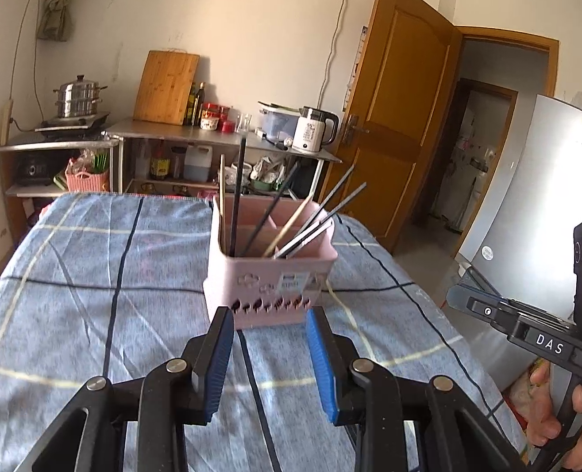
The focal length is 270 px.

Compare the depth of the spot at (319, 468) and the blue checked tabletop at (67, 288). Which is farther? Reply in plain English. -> Of the spot at (319, 468) and the blue checked tabletop at (67, 288), the one sitting further away is the blue checked tabletop at (67, 288).
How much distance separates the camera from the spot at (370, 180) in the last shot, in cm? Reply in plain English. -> The distance between the camera and the spot at (370, 180) in the last shot comes out to 169.2 centimetres.
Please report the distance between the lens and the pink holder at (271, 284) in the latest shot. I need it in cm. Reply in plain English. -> From where the picture was taken, the pink holder at (271, 284) in the latest shot is about 31.6 centimetres away.
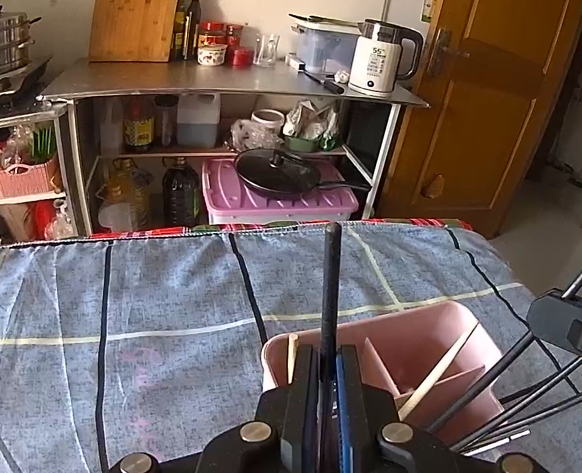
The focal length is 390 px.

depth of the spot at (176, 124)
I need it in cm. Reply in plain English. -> The spot at (176, 124) sits 136.7 centimetres from the camera.
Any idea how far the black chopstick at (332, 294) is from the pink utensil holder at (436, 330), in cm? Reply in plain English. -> Measured point to point, the black chopstick at (332, 294) and the pink utensil holder at (436, 330) are 17.5 centimetres apart.
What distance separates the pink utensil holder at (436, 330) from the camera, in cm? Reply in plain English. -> The depth at the pink utensil holder at (436, 330) is 25.6 centimetres.
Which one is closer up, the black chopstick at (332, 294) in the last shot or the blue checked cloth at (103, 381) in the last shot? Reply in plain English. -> Weighing the black chopstick at (332, 294) in the last shot against the blue checked cloth at (103, 381) in the last shot for camera distance, the nearer is the black chopstick.
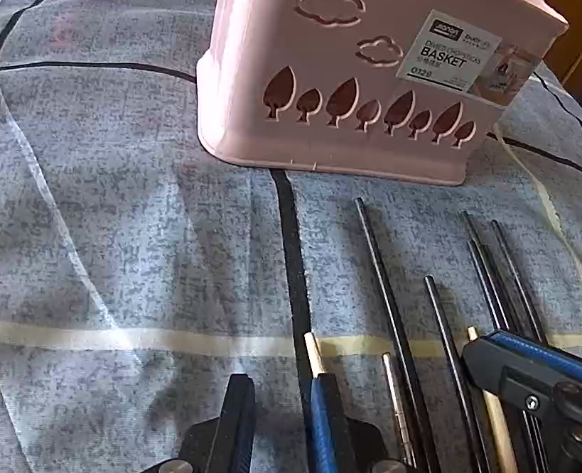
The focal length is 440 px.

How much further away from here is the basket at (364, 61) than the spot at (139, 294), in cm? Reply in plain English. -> From the viewpoint, the basket at (364, 61) is farther than the spot at (139, 294) by approximately 2.8 centimetres.
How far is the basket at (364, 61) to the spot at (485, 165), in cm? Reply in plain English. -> The vector from the basket at (364, 61) to the spot at (485, 165) has a length of 12.5 centimetres.
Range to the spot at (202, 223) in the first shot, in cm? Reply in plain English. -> In camera coordinates, the spot at (202, 223) in the first shot has a depth of 52.5 centimetres.
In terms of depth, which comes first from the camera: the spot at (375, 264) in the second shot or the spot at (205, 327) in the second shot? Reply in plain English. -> The nearer to the camera, of the spot at (375, 264) in the second shot and the spot at (205, 327) in the second shot, is the spot at (205, 327) in the second shot.
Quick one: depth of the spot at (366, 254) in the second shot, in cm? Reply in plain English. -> Measured from the camera, the spot at (366, 254) in the second shot is 50.6 centimetres away.
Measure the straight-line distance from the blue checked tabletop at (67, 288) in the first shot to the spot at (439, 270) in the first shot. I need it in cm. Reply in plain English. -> Going straight from the blue checked tabletop at (67, 288) in the first shot to the spot at (439, 270) in the first shot covers 266.5 centimetres.
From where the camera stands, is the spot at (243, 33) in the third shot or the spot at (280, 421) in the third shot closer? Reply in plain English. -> Between the spot at (243, 33) in the third shot and the spot at (280, 421) in the third shot, the one that comes first in depth is the spot at (280, 421) in the third shot.
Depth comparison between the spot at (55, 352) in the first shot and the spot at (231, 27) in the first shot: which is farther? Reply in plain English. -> Between the spot at (55, 352) in the first shot and the spot at (231, 27) in the first shot, the one lying at greater depth is the spot at (231, 27) in the first shot.
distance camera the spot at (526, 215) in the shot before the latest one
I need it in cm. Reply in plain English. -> The camera sees the spot at (526, 215) in the shot before the latest one at a depth of 228.1 centimetres.
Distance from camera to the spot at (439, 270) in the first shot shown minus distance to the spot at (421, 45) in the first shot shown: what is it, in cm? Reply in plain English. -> Taking the spot at (421, 45) in the first shot shown as the reference, the spot at (439, 270) in the first shot shown is farther away by 104.1 centimetres.
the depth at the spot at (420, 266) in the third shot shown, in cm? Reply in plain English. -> Judging by eye, the spot at (420, 266) in the third shot shown is 18.0 centimetres from the camera.
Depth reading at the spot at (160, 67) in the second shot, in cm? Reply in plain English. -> The spot at (160, 67) in the second shot lies at roughly 116.9 centimetres from the camera.
